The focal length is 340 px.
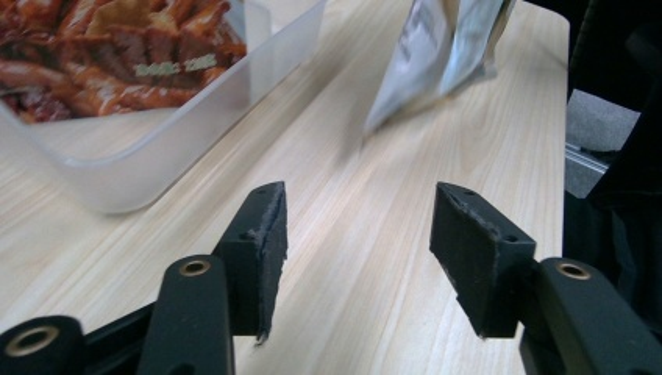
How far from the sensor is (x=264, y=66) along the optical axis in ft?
0.696

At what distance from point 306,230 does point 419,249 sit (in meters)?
0.065

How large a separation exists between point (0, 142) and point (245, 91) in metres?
0.139

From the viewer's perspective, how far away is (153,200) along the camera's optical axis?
185 mm

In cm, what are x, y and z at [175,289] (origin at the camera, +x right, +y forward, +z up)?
(-2.8, 6.1, -1.9)

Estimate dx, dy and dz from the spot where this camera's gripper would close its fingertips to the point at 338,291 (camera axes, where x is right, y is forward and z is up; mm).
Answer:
(-6, 58, -45)

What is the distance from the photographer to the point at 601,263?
288mm

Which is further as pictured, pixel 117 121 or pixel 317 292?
pixel 117 121

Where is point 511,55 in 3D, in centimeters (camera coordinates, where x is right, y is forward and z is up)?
(18.6, 34.8, 13.7)

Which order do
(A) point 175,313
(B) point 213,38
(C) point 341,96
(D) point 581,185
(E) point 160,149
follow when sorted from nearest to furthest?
(A) point 175,313 → (E) point 160,149 → (B) point 213,38 → (C) point 341,96 → (D) point 581,185

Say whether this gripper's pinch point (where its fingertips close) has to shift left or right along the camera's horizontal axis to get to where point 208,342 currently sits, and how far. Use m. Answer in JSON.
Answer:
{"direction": "left", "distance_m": 0.028}

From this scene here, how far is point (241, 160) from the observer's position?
211 mm

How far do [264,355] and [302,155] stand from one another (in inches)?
4.72

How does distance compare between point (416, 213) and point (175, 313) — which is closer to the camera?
point (175, 313)

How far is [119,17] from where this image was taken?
162 mm

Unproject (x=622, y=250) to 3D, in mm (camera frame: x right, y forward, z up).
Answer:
(250, 289, -54)

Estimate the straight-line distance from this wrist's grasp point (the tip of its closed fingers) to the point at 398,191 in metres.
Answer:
0.108

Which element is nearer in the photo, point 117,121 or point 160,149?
point 160,149

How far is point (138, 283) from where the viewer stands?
6.21 inches

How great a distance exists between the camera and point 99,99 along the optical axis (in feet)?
0.645

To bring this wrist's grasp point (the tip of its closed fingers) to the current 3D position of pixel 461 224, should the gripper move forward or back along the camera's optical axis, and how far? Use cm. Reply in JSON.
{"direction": "back", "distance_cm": 2.7}

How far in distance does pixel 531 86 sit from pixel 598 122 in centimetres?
122.7

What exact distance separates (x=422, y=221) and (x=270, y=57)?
0.139 meters

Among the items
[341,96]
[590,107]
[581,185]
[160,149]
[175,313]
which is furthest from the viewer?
[590,107]

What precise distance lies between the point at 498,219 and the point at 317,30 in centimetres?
23.6

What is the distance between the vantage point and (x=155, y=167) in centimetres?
16.1

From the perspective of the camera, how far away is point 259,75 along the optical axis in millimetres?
213
